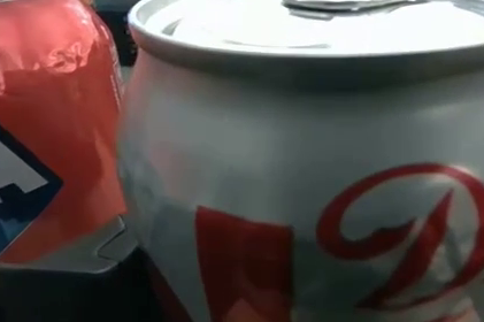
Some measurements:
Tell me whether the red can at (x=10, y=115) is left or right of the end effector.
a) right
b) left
b
